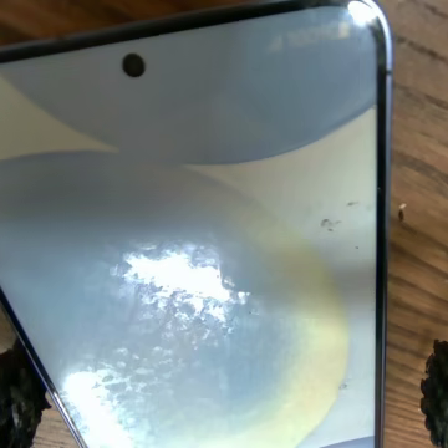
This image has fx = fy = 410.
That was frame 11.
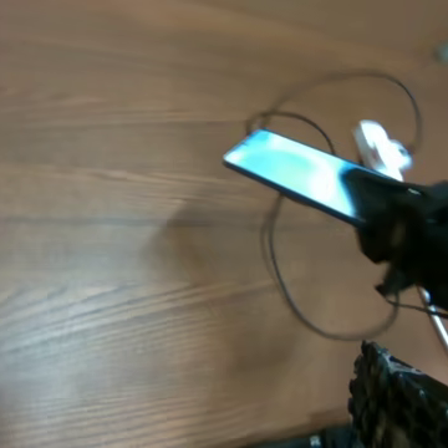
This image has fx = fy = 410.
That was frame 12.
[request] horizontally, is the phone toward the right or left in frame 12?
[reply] Right.
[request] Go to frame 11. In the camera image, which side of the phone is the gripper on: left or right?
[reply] Right.
